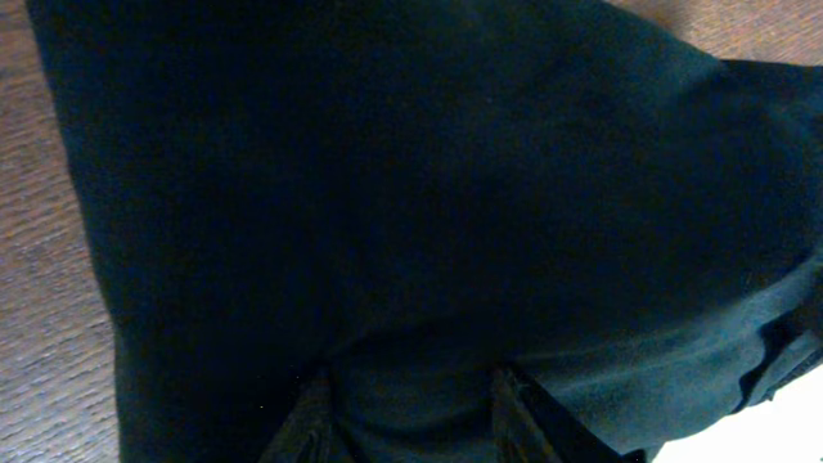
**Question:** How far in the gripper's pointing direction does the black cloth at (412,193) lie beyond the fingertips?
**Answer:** about 0.028 metres

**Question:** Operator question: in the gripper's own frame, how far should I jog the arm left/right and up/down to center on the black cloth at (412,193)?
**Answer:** right 0.001 metres and up 0.035 metres

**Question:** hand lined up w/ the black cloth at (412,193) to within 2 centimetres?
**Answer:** no

